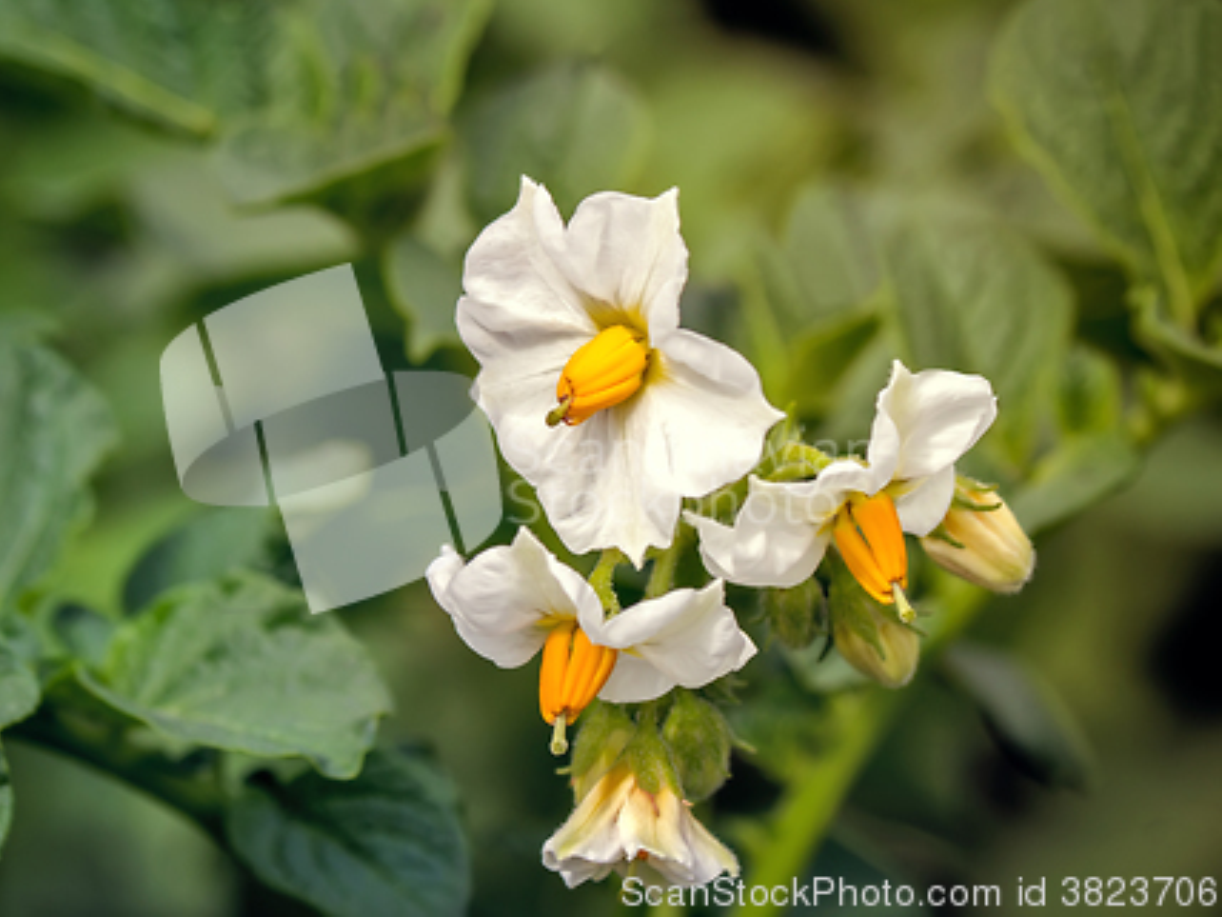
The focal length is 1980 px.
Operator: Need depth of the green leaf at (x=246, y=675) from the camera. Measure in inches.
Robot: 6.8 inches
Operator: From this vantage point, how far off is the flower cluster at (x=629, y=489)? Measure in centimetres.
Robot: 14.6 centimetres
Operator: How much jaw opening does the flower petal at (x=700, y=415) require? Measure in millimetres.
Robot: 12 millimetres
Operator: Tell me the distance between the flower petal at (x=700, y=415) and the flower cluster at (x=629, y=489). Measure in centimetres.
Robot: 0.8 centimetres
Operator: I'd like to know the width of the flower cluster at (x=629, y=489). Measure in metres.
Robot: 0.051 metres
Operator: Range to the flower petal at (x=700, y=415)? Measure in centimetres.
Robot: 14.5 centimetres
